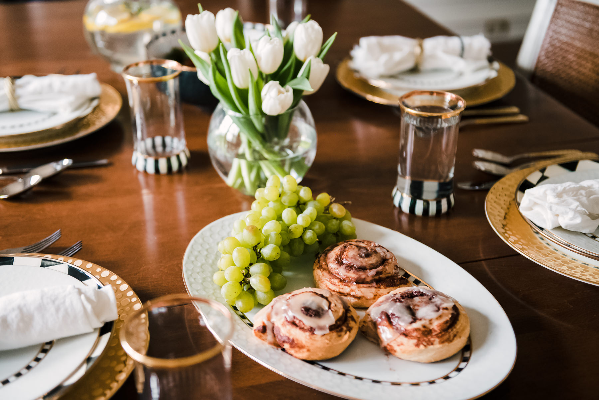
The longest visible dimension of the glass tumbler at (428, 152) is 16.1 cm.
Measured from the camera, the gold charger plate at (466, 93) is 126.3 cm away.
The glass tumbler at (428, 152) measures 7.0 cm across.
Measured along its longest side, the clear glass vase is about 14.5 cm.
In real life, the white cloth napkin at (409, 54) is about 24.5 cm long.
